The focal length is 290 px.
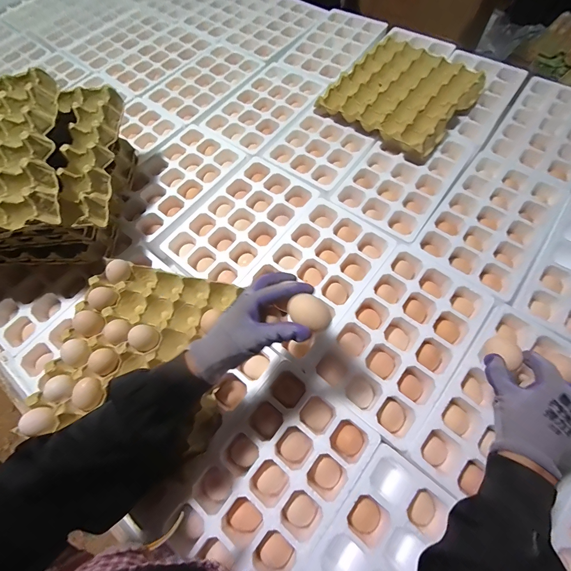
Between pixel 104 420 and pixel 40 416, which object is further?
pixel 40 416

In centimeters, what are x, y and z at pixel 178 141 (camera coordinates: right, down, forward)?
(-26.1, -35.0, 70.8)

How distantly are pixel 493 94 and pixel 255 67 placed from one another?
63.4cm

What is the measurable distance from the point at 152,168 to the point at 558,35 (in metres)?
2.345

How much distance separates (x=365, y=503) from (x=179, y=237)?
56.2 centimetres

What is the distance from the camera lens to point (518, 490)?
278 mm

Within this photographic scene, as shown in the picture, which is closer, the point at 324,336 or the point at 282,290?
the point at 282,290

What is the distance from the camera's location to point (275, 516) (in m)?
0.390

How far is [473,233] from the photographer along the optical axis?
578 millimetres

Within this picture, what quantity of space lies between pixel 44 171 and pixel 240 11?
0.922 metres

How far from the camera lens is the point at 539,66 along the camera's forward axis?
5.429 ft

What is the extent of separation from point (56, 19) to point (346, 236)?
1332 mm

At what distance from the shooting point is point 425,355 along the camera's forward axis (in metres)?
0.488

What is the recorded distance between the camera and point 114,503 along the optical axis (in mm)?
327

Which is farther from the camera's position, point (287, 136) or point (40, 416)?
point (287, 136)

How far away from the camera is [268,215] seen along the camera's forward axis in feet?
1.998

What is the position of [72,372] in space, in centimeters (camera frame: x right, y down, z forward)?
(-33.6, 13.7, 45.8)

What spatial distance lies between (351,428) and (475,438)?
0.173m

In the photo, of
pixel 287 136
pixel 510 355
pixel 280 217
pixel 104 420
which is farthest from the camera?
pixel 287 136

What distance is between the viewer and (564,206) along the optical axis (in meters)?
0.573

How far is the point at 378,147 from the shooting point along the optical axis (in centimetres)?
65.2

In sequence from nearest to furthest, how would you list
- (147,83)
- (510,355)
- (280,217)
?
(510,355) → (280,217) → (147,83)

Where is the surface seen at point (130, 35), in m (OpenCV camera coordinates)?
(-0.499, -0.803, 0.934)
